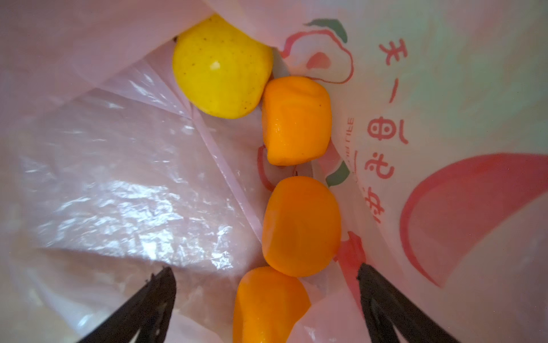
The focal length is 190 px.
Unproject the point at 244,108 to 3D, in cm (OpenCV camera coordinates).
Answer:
(-1.9, -4.3, 15.2)

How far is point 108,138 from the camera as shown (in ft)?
0.536

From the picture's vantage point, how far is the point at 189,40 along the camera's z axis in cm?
12.6

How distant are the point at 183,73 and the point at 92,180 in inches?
4.52

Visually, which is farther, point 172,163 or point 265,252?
point 172,163

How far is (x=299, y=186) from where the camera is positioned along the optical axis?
15.6 cm

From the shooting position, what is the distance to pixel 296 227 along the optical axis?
0.146 meters

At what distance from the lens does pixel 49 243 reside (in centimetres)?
14.9

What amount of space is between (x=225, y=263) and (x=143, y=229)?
3.07 inches

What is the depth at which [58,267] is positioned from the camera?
150 mm

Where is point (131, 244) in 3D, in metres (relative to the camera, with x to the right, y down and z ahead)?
(-0.117, 0.063, 0.164)

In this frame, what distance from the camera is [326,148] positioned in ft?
0.517

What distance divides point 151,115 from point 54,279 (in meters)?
0.141

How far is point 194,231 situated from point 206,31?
0.497 ft

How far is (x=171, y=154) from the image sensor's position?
0.581 ft

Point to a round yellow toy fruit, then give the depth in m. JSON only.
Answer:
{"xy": [220, 67], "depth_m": 0.130}

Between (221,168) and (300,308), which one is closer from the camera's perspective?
(300,308)
